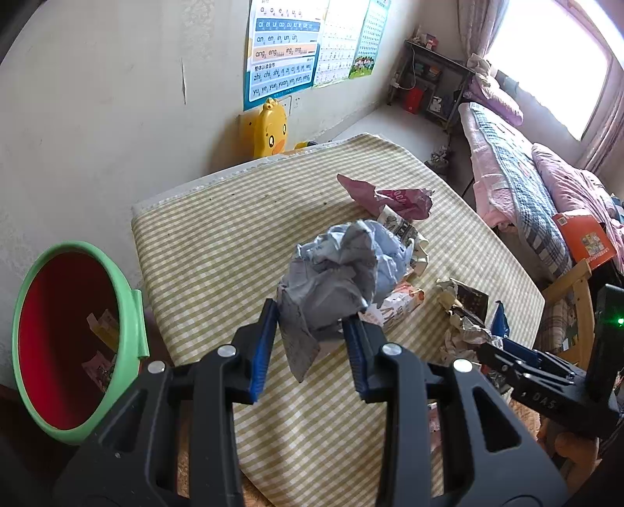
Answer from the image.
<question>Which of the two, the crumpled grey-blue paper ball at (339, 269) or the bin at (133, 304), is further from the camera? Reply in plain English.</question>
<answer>Of the crumpled grey-blue paper ball at (339, 269) and the bin at (133, 304), the one farther from the camera is the bin.</answer>
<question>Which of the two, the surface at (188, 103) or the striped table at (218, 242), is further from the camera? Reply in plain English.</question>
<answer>Of the surface at (188, 103) and the striped table at (218, 242), the one farther from the camera is the surface at (188, 103).</answer>
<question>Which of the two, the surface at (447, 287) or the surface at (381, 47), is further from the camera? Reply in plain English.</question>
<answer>Of the surface at (447, 287) and the surface at (381, 47), the one farther from the camera is the surface at (381, 47).</answer>
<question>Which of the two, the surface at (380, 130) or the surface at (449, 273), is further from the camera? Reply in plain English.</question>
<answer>Of the surface at (380, 130) and the surface at (449, 273), the one farther from the camera is the surface at (380, 130).</answer>
